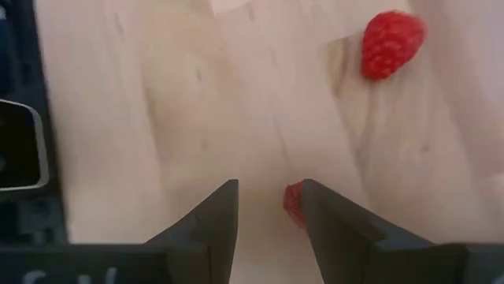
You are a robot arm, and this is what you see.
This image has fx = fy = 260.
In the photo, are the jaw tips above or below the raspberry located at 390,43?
below
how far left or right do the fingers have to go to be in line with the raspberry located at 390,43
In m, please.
right: 0.05 m
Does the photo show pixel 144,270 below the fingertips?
yes
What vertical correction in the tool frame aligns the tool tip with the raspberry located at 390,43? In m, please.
up: 0.06 m
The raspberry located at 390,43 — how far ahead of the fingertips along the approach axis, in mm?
12 mm
